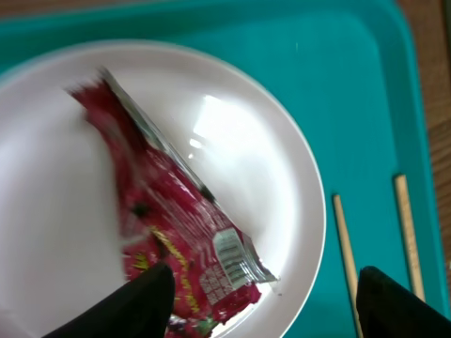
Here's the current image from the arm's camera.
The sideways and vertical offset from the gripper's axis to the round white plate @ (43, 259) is 110 mm left and 34 mm down.
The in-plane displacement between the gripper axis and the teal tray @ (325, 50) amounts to 37 mm right and 56 mm up.
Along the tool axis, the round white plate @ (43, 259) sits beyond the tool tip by 44 mm.
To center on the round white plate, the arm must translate left.
